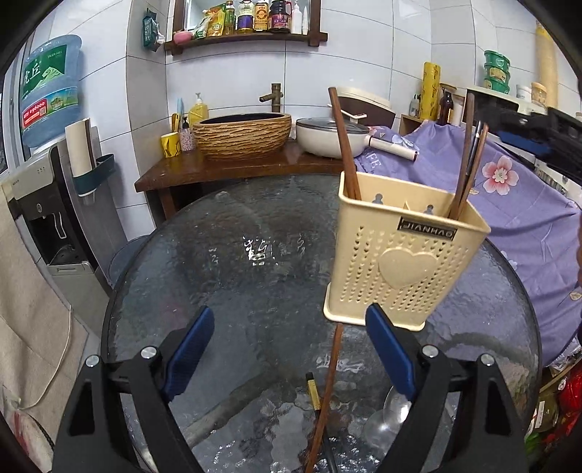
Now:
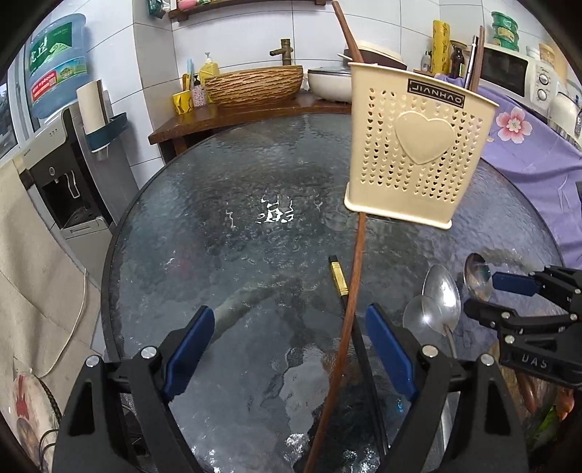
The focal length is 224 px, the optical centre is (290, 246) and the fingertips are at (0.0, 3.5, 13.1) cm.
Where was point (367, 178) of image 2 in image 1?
[347, 297]
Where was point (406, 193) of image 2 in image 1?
[382, 307]
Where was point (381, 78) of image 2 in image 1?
[370, 217]
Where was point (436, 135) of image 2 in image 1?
[418, 267]
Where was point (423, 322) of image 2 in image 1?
[383, 429]
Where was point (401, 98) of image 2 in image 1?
[389, 235]
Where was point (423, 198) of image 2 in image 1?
[398, 311]
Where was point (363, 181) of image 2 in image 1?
[342, 298]
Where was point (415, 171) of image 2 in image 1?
[393, 293]
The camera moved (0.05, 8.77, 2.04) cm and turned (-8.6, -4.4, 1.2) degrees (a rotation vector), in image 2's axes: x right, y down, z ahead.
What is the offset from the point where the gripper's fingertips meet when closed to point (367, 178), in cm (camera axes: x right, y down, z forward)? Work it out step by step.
Match in image 1: (347, 297)
Lens distortion: too large to triangulate
Estimated depth: about 21.0 cm
Right of the camera: about 7.8 cm
Down from the camera: about -6.8 cm
Offset = (right, down, depth) - fingertips = (7.8, -6.8, 21.0) - (0.0, 3.5, 13.1) = (7.8, -10.3, 7.9) cm
Is that point where the fingertips would close? no
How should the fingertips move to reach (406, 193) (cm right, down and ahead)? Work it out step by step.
Match in image 1: (382, 307)
Lens distortion: too large to triangulate
Estimated depth: about 20.6 cm
Right of the camera: about 12.0 cm
Down from the camera: about -5.5 cm
Offset = (right, down, depth) - fingertips = (12.0, -5.5, 20.6) - (0.0, 3.5, 13.1) = (12.0, -9.0, 7.5) cm
Is that point where the fingertips would close? no
